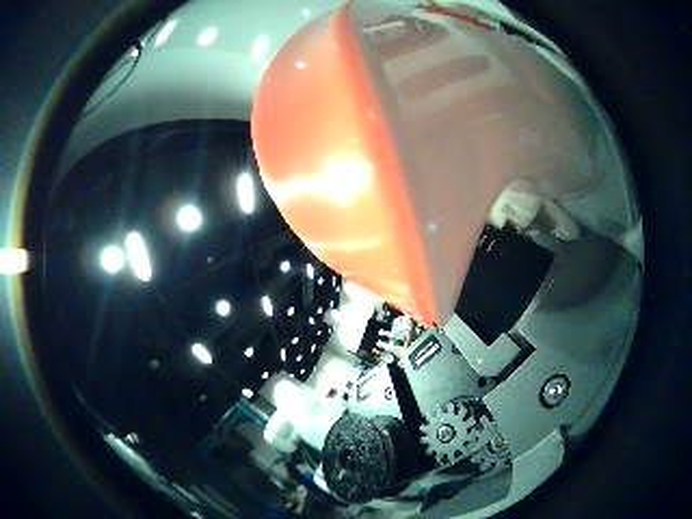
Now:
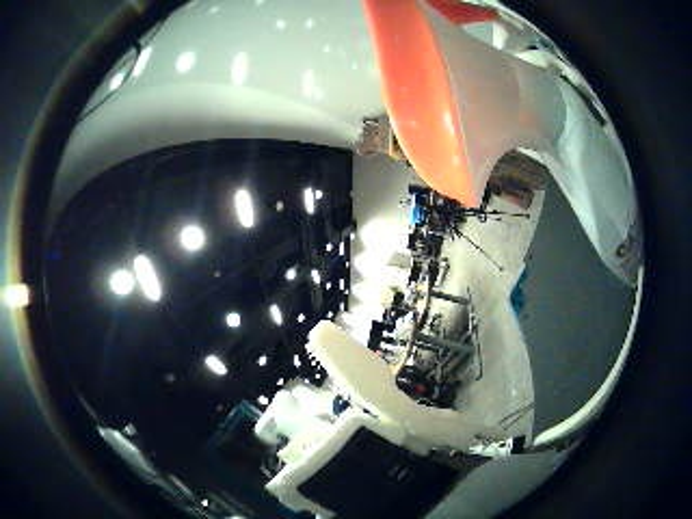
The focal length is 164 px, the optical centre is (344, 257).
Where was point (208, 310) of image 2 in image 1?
[199, 295]
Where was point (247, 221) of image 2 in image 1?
[247, 205]
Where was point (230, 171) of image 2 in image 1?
[232, 153]
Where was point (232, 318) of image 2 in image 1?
[222, 307]
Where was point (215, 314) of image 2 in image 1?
[205, 300]
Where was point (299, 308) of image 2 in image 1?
[289, 302]
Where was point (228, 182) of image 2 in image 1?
[230, 164]
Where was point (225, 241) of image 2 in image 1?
[223, 224]
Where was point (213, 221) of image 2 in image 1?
[211, 204]
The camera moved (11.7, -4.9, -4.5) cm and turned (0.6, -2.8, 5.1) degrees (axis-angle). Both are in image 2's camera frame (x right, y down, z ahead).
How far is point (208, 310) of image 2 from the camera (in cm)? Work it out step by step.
Match in image 1: (199, 295)
Lens distortion: too large to triangulate
Depth ≈ 264.5 cm
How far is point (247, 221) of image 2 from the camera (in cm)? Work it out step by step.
Match in image 1: (247, 205)
Lens distortion: too large to triangulate
Depth ≈ 273.4 cm
